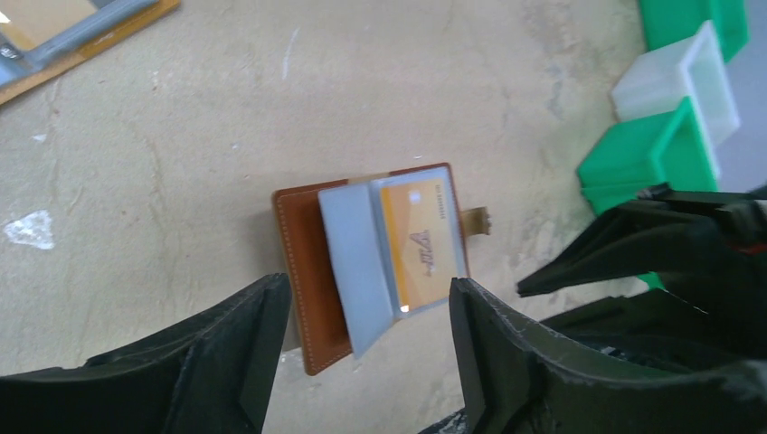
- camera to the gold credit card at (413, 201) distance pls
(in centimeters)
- 27.2 cm
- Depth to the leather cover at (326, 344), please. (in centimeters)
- 21.8 cm
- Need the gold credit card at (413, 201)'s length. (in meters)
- 0.086 m
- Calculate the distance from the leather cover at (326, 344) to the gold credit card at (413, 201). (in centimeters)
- 11.2 cm
